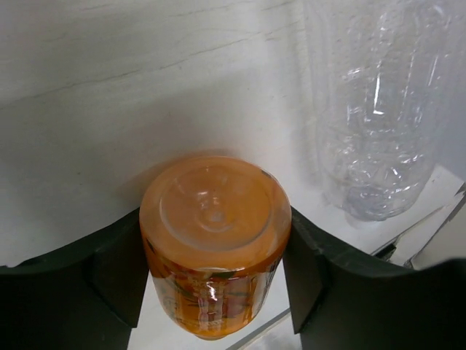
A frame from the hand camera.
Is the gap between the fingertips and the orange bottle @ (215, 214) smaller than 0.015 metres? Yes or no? no
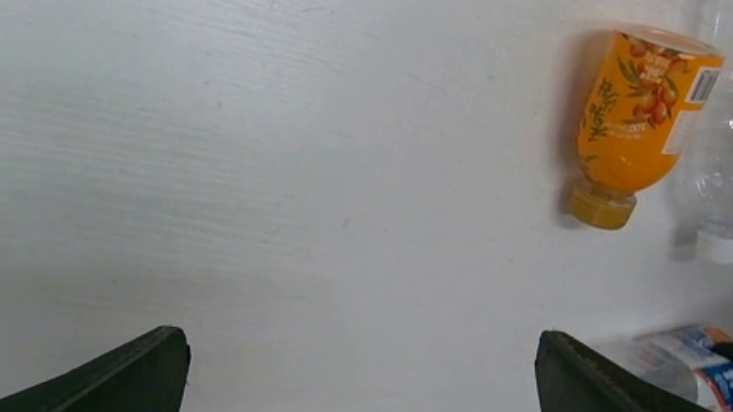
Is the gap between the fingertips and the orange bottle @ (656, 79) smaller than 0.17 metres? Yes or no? no
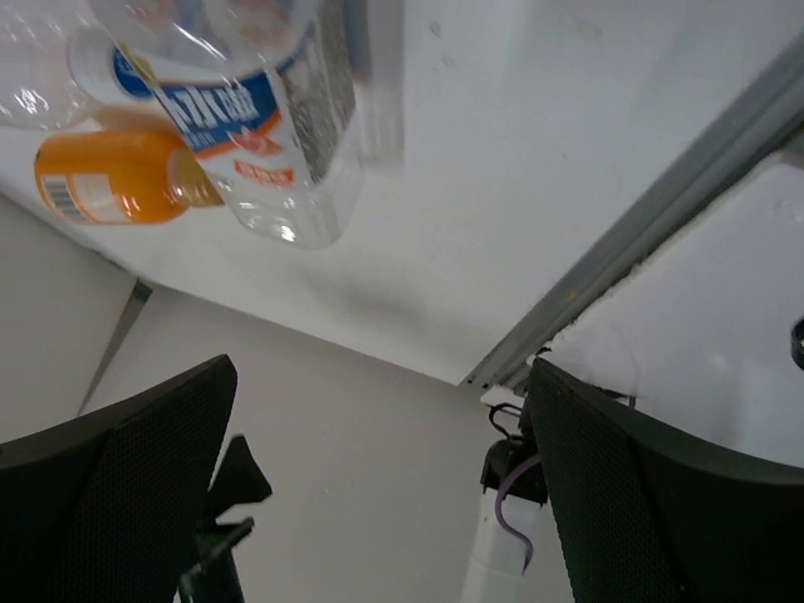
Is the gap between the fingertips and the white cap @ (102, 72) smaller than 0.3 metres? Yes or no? yes
